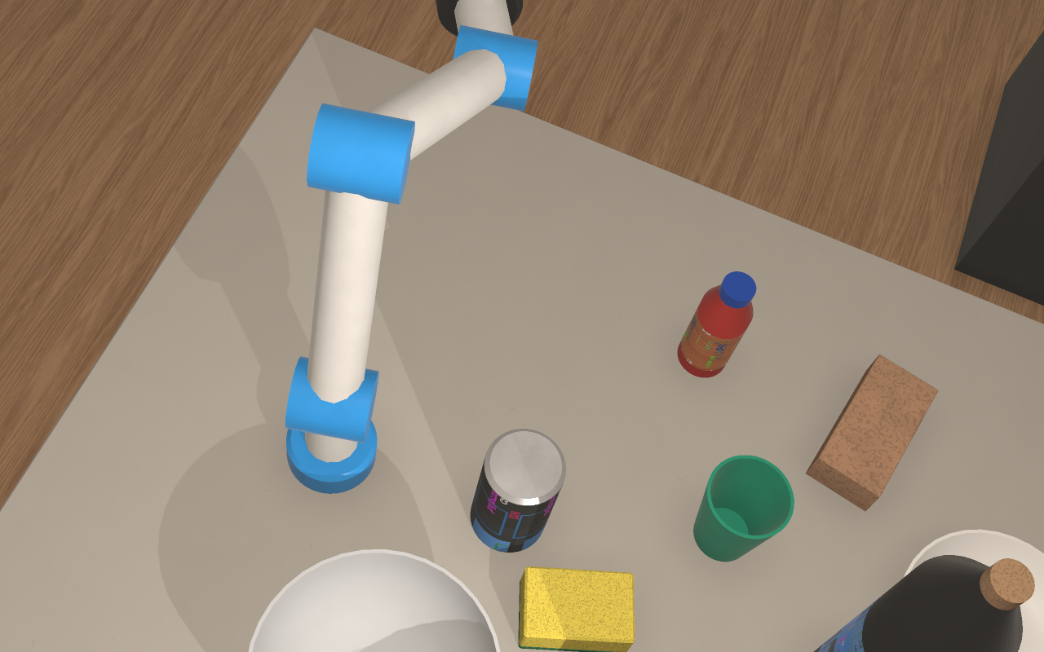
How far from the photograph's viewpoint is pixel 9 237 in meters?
2.03

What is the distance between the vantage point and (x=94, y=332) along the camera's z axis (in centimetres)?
197.4

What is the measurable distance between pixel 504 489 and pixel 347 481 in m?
0.16

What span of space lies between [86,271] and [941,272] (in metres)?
1.36

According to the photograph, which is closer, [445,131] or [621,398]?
[445,131]

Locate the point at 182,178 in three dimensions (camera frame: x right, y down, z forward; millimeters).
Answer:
(-535, -232, 2120)

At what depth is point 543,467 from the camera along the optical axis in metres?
1.07

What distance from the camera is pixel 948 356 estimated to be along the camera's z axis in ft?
4.32

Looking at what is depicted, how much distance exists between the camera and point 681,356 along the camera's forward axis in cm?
126.6

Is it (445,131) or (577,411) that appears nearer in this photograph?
(445,131)

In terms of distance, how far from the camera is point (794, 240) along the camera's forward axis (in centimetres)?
135.9

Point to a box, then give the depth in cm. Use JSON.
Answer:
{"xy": [872, 433], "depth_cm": 122.2}

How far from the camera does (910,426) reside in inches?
48.44

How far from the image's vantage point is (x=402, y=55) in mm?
2294

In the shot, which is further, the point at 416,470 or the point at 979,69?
the point at 979,69

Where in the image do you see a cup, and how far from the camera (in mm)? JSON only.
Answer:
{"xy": [742, 507], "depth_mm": 1193}

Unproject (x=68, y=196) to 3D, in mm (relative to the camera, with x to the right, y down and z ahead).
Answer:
(-701, -201, 2078)

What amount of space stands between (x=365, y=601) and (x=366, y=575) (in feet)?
0.09

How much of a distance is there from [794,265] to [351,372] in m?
0.51
